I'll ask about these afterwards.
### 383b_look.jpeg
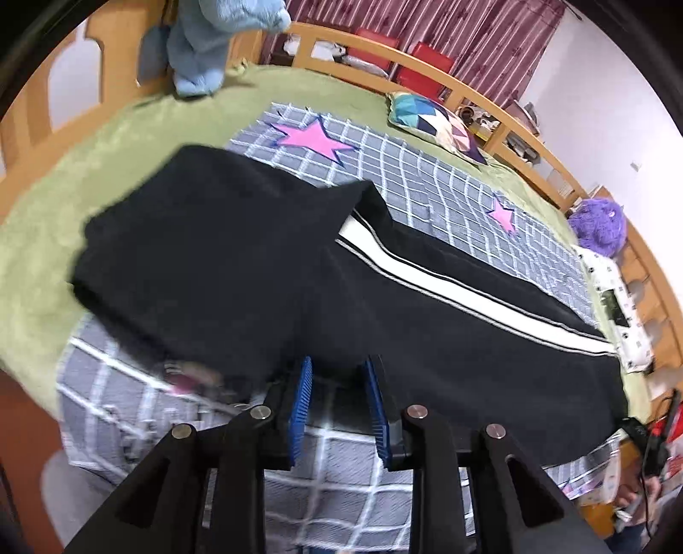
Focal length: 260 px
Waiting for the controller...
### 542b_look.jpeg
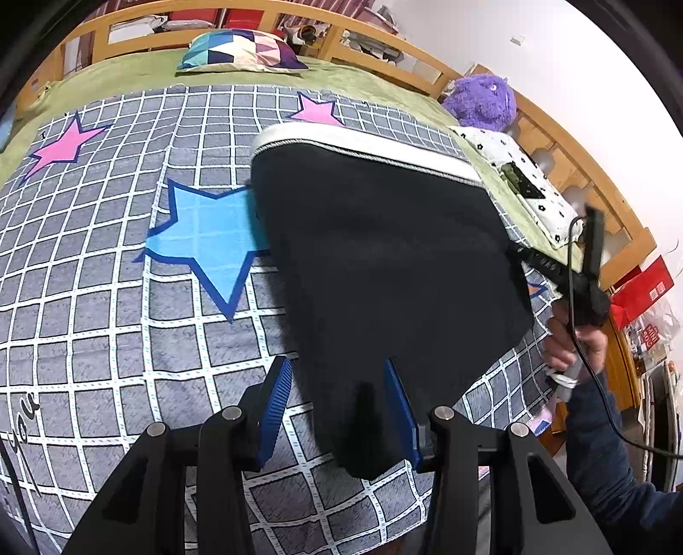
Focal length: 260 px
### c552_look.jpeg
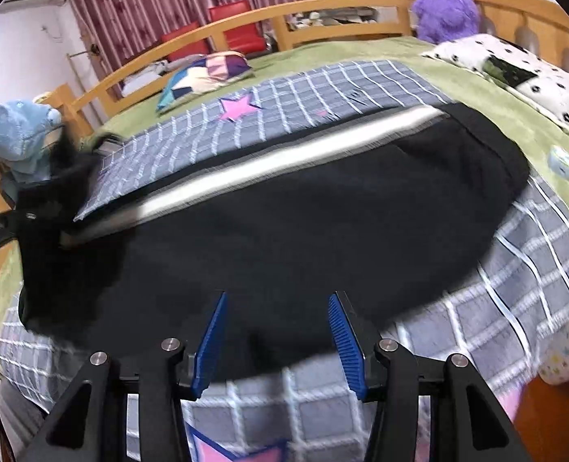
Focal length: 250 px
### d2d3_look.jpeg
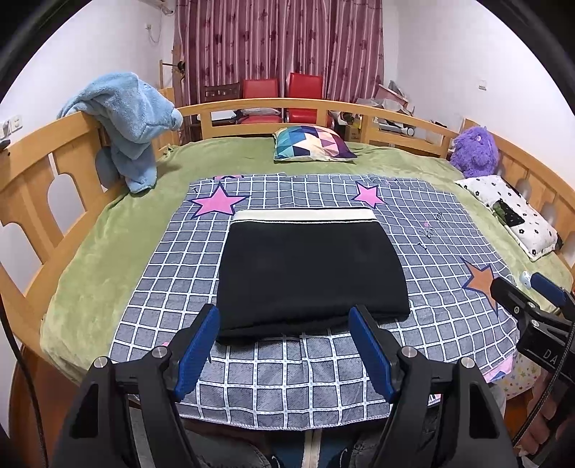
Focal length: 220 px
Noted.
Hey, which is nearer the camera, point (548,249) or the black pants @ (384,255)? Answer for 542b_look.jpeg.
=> The black pants @ (384,255), it seems.
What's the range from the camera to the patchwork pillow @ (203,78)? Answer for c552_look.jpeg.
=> It's about 28.0 in away.
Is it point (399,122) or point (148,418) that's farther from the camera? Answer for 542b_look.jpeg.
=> Point (399,122) is further.
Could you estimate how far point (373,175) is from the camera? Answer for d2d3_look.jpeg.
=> 31.3 in from the camera.
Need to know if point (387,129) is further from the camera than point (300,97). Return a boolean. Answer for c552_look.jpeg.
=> False
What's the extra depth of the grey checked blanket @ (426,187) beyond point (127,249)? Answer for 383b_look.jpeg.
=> By about 11.3 in.
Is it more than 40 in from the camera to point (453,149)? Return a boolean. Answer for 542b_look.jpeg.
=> False
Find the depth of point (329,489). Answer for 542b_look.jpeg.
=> Point (329,489) sits about 5.6 in away.
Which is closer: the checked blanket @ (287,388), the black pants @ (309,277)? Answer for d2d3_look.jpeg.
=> The closer one is the checked blanket.
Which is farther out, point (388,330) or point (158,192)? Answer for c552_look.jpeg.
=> Point (158,192) is deeper.
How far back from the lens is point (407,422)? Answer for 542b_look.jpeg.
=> About 3.0 in.
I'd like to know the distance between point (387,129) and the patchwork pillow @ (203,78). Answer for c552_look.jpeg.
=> I'd say 28.6 in.
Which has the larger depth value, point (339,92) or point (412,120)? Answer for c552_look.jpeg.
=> It would be point (339,92).
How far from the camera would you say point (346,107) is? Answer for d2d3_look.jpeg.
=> Point (346,107) sits about 39.6 in away.
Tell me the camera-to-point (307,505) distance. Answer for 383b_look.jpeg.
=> About 5.3 in from the camera.
